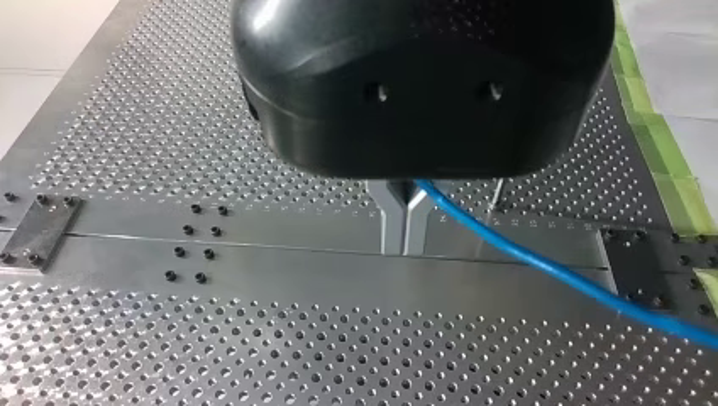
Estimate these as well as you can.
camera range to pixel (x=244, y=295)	51 cm.
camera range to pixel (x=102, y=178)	61 cm.
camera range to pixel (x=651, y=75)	77 cm.
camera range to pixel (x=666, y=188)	61 cm.
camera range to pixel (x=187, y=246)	55 cm.
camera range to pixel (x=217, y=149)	64 cm.
